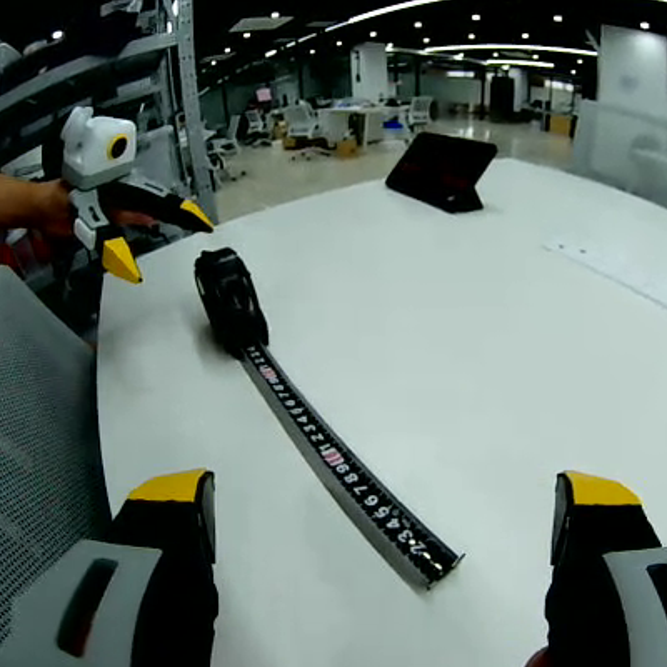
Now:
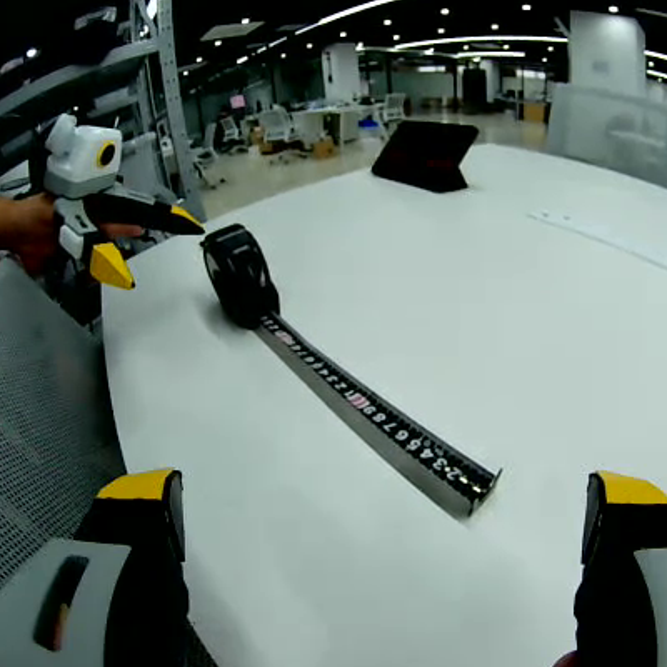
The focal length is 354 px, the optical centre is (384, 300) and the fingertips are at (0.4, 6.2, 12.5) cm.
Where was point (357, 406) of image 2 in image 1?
[330, 462]
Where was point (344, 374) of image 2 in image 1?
[322, 424]
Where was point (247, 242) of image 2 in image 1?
[236, 271]
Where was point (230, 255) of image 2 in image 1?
[218, 284]
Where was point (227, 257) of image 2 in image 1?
[215, 285]
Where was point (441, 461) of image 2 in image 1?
[406, 533]
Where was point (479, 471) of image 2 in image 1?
[443, 549]
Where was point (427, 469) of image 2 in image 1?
[391, 541]
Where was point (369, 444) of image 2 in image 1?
[338, 503]
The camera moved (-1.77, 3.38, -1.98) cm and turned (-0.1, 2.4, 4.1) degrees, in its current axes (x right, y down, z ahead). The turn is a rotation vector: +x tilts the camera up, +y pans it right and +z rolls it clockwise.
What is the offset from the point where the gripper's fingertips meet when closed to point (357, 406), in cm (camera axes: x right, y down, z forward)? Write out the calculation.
Same point in image 1: (330, 462)
Lens distortion: too large to triangulate
Depth by eye ≈ 22.1 cm
Right of the camera ≈ -1.8 cm
Down from the camera ≈ 6.8 cm
From the fingertips = (right, down, depth) - fingertips = (-1.8, 6.8, 22.1) - (0.4, 6.2, 12.5) = (-2.2, 0.6, 9.6) cm
Between the fingers? no
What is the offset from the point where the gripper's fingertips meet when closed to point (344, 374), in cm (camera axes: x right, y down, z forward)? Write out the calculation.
Same point in image 1: (322, 424)
Lens distortion: too large to triangulate
Depth by eye ≈ 24.8 cm
Right of the camera ≈ -2.9 cm
Down from the camera ≈ 5.3 cm
From the fingertips = (right, down, depth) - fingertips = (-2.9, 5.3, 24.8) - (0.4, 6.2, 12.5) = (-3.3, -0.9, 12.3) cm
Between the fingers? no
